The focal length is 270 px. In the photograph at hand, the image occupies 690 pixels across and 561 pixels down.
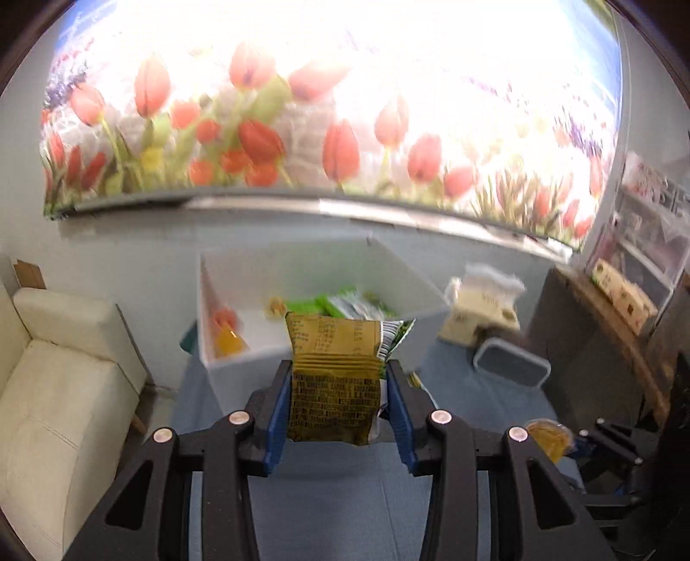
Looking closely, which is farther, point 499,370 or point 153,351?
point 153,351

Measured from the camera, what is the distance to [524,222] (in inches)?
18.73

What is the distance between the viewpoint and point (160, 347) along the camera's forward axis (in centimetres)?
65.6

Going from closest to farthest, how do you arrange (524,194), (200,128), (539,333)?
(200,128), (524,194), (539,333)

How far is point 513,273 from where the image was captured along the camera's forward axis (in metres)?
0.592

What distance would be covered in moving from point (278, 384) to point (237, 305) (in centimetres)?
33.9

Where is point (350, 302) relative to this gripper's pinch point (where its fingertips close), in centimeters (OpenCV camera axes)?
(1.6, -2.8, 28.9)

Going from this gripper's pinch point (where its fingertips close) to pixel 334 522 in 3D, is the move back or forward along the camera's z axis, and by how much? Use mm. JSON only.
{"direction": "forward", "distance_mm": 63}

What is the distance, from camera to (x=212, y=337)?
321 millimetres

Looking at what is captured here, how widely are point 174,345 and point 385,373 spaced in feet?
2.440

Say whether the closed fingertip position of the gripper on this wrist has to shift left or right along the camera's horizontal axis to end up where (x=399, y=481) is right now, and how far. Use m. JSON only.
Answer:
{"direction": "right", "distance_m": 0.066}

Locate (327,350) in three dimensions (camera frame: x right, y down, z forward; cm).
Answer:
(-0.6, 2.4, 12.3)

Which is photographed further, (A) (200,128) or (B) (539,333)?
(B) (539,333)

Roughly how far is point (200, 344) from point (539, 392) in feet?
1.687

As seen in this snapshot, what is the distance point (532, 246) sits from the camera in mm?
599

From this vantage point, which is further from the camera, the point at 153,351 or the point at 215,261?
the point at 153,351

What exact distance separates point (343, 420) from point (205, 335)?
17.7 cm

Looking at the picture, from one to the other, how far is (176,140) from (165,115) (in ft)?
0.187

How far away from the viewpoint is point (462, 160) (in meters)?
0.394

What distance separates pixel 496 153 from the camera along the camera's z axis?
0.384 metres

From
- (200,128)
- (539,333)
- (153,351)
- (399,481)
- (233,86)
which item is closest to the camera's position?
(399,481)

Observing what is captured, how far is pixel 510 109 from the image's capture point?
32.5 cm

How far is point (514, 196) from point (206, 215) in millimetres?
630

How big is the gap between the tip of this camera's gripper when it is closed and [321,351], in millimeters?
16

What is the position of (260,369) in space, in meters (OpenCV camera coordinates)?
(-0.070, 0.062, 0.220)

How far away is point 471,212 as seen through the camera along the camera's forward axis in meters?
0.457

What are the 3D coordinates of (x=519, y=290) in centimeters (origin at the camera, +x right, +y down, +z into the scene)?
(30.3, -1.3, 37.6)
